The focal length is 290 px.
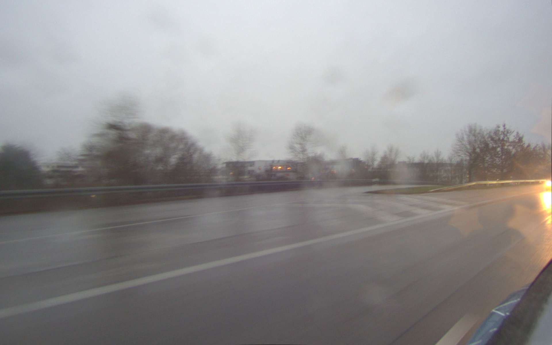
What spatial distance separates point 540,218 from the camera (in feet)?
30.6

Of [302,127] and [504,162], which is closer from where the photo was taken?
[302,127]

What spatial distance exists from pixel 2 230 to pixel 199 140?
35.1m

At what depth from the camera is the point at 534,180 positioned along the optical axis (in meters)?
48.3

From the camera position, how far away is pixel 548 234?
6764mm

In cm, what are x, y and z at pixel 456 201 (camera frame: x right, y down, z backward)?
(944, 157, -1460)

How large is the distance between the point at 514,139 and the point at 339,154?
47.0 meters

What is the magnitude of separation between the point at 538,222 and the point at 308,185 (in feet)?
63.6

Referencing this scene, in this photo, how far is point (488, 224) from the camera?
318 inches

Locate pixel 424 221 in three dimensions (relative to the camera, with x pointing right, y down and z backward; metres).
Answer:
(4.58, 1.52, -8.60)

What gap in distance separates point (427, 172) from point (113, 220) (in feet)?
240

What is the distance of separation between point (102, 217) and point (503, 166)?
69605 millimetres

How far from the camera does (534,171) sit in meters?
58.7

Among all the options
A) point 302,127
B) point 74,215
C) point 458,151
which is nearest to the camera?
point 74,215

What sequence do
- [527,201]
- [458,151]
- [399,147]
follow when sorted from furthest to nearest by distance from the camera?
[399,147] > [458,151] > [527,201]

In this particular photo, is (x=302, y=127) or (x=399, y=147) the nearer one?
(x=302, y=127)

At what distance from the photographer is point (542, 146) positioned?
56.5m

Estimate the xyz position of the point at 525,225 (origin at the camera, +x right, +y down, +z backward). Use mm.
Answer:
(7125, 1536, -8031)

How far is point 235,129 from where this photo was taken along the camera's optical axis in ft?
78.3

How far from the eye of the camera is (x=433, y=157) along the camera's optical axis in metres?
68.4

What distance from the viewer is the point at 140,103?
16216mm

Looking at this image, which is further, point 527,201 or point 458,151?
point 458,151

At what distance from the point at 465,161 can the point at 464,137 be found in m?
3.07
